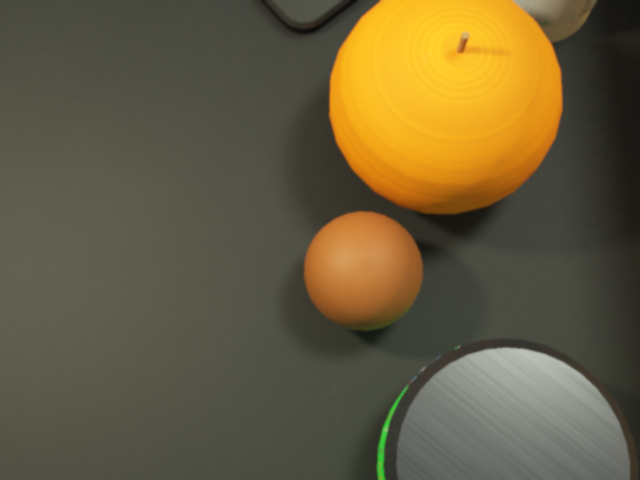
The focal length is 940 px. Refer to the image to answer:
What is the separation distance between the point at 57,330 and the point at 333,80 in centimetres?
13.9

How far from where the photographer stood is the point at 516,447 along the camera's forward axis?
310 mm

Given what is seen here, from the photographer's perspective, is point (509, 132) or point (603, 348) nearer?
point (509, 132)

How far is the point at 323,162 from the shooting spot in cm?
37.4

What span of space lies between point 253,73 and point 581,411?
0.18 metres

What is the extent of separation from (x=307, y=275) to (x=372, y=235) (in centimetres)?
2.8

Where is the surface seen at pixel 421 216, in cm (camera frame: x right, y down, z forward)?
(4.0, -0.9, 36.8)

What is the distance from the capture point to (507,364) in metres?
0.32

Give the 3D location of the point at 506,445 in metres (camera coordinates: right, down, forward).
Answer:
(0.062, 0.068, 0.311)

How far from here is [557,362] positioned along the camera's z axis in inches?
12.53

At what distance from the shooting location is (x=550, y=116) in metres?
0.32

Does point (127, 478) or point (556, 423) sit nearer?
point (556, 423)

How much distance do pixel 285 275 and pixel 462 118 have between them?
9.9 centimetres

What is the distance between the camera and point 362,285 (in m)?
0.32

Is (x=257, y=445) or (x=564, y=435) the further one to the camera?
(x=257, y=445)

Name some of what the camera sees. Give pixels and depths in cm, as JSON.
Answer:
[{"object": "ball", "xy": [363, 271], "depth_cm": 31.9}]

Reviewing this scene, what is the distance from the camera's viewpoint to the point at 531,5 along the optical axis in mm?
364

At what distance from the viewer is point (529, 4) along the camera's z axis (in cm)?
36.4
